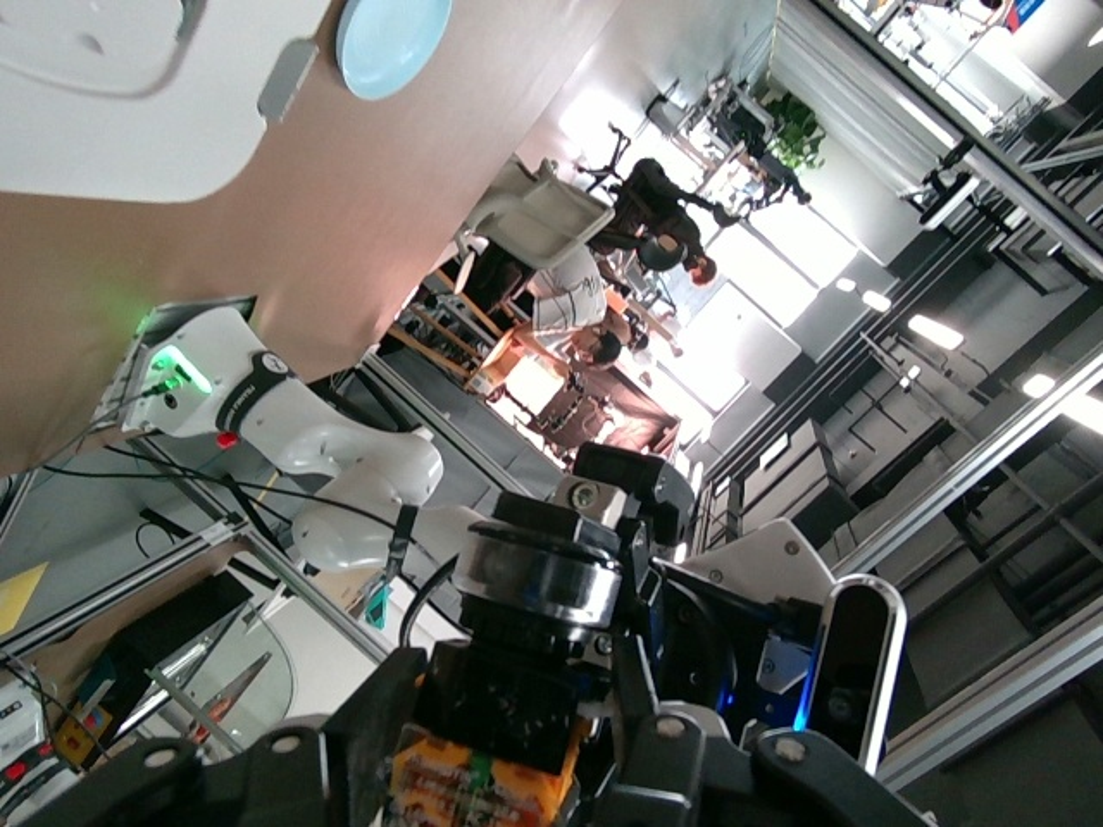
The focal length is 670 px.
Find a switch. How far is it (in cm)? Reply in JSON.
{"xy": [485, 781], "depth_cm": 12.7}
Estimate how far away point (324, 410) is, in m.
0.927
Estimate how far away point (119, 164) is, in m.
0.426
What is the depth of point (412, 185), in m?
1.180
